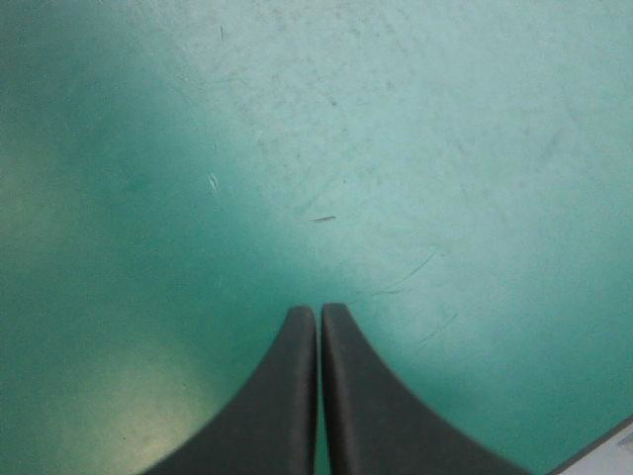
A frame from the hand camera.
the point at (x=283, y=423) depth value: 0.07 m
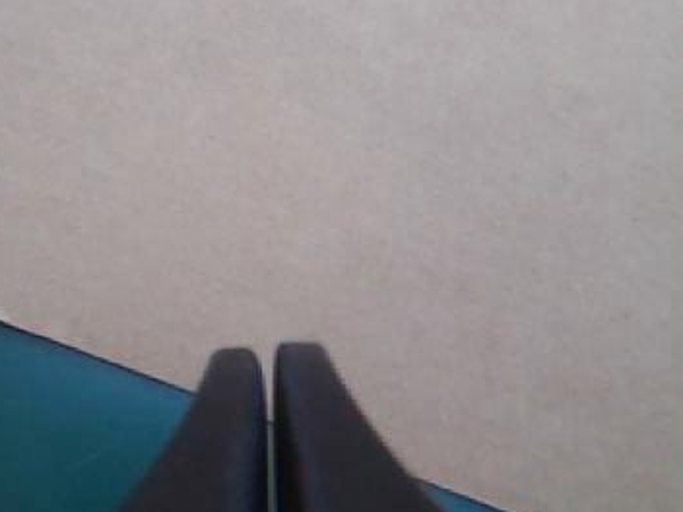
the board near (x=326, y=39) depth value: 0.22 m
